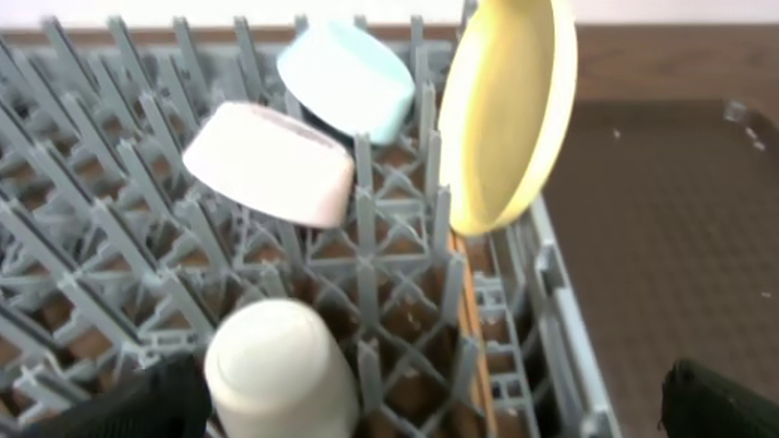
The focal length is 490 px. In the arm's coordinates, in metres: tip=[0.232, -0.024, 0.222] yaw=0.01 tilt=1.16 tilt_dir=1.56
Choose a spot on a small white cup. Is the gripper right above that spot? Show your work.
Small white cup: at (280, 378)
Going straight down, the gripper lands: below the picture
Offset right in the picture ≈ -0.060 m
Offset up in the picture ≈ 0.045 m
Picture right, in the arm's axes = (cos(yaw), sin(yaw)) = (cos(0.01), sin(0.01)) = (1.000, 0.010)
Picture up, in the arm's axes = (-sin(yaw), cos(yaw)) = (-0.010, 1.000)
Move = offset right × picture right + offset up × picture up = -0.060 × (1.000, 0.010) + 0.045 × (-0.010, 1.000) = (-0.060, 0.044) m
Target = tip + move = (0.232, -0.024) + (-0.060, 0.044) = (0.172, 0.020) m
Distance to move = √((-0.060)² + 0.044²) = 0.074 m
Lined up (within 0.02 m)? 0.074 ≥ 0.02, so no
